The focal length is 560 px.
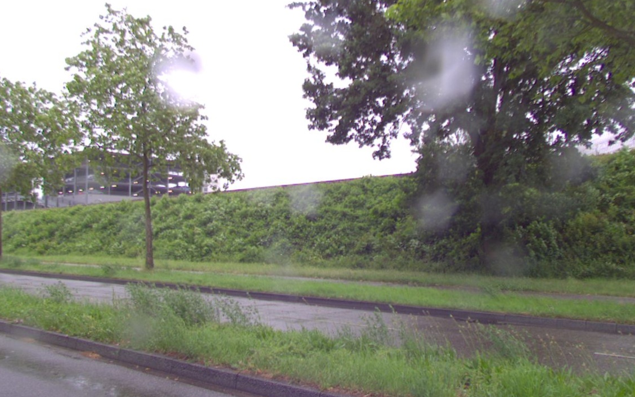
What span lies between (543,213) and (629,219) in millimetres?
3827

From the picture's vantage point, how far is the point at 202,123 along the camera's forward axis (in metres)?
21.1

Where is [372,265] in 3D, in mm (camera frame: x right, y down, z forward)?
(2734, 3300, 28482)

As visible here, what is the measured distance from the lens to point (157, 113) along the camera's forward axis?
69.3 ft

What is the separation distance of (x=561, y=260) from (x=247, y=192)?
29851 mm

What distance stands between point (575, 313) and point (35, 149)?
107 ft

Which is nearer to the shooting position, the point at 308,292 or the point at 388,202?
the point at 308,292

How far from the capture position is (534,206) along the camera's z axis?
75.9 feet

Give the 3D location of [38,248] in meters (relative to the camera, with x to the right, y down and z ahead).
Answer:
(-25.72, 4.49, 50.13)

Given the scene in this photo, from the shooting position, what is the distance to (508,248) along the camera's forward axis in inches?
976

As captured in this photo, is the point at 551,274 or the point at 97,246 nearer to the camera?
the point at 551,274

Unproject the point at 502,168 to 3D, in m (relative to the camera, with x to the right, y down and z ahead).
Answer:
(7.67, -1.18, 23.95)

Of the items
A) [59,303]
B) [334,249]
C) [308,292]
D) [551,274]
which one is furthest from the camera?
[334,249]

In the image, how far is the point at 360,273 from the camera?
85.8 feet

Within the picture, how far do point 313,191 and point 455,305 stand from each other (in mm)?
27465

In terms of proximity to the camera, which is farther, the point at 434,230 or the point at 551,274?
the point at 434,230

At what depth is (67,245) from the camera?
52.5 m

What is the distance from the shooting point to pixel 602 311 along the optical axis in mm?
11453

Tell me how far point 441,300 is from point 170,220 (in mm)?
33633

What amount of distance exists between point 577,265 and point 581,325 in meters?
13.0

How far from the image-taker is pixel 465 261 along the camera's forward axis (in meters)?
26.4

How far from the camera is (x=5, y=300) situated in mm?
10258

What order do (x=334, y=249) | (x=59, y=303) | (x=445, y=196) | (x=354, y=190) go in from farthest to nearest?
(x=354, y=190) > (x=334, y=249) > (x=445, y=196) > (x=59, y=303)
